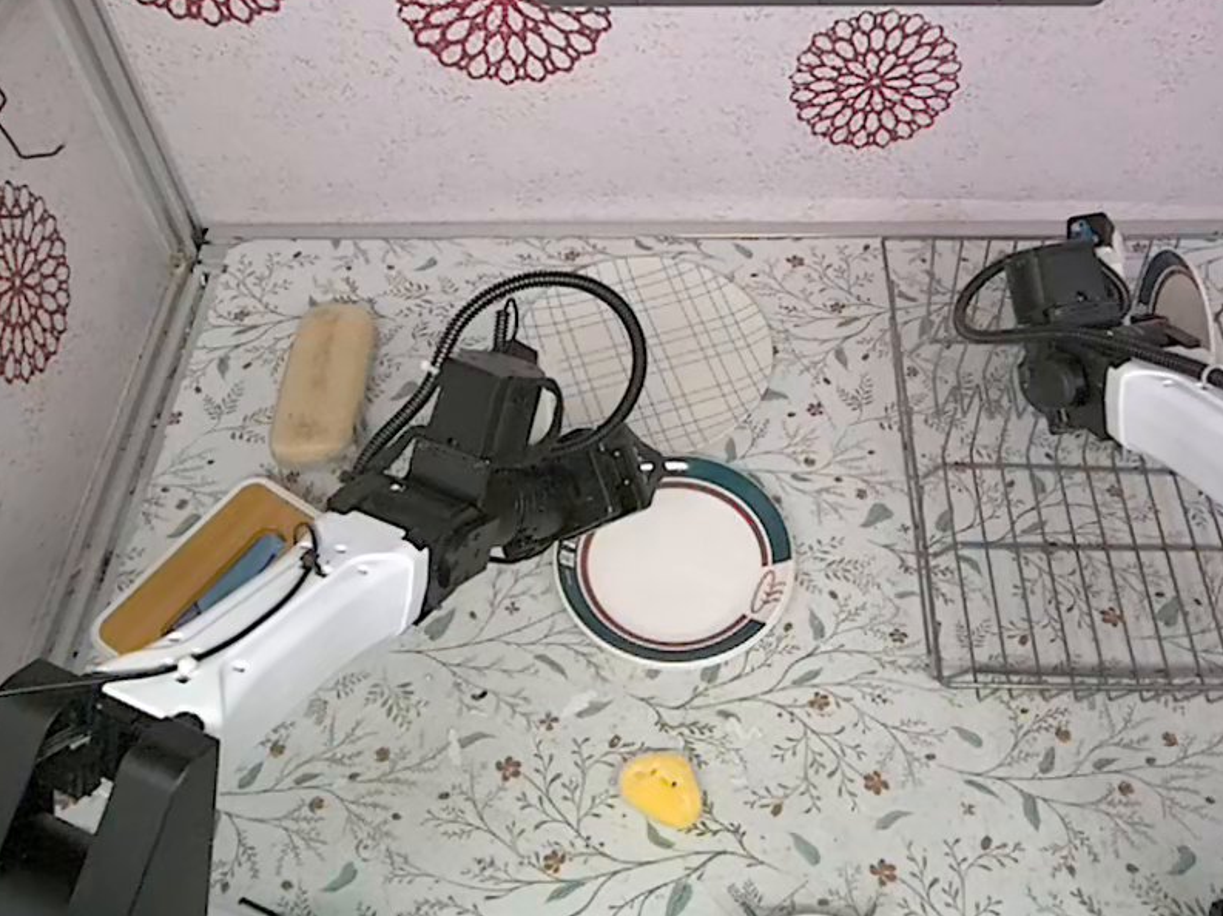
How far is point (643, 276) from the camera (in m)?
1.194
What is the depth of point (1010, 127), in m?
1.187
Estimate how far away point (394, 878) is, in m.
0.827
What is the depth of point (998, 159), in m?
1.228
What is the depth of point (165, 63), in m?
1.106
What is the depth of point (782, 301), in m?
1.183
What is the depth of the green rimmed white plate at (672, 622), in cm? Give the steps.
Opposite edges: (577, 622), (768, 622)
Actual span ≈ 15.5 cm
Span in the image = 768 - 577 = 191 px
Focal length ≈ 1150 px
Depth = focal length * actual span / span in the image = 1150 * 15.5 / 191 = 93.3 cm
